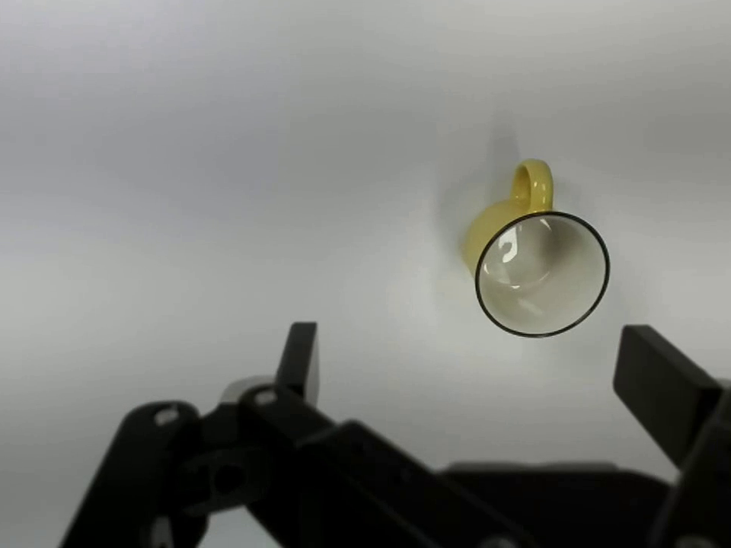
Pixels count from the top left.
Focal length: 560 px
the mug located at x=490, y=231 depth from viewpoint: 39.8 cm
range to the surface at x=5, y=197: 46.0 cm
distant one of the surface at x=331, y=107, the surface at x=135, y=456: The surface at x=331, y=107
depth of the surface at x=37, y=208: 46.4 cm
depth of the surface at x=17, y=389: 52.3 cm
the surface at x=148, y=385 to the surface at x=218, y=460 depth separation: 40.7 cm
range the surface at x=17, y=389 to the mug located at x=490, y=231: 45.5 cm
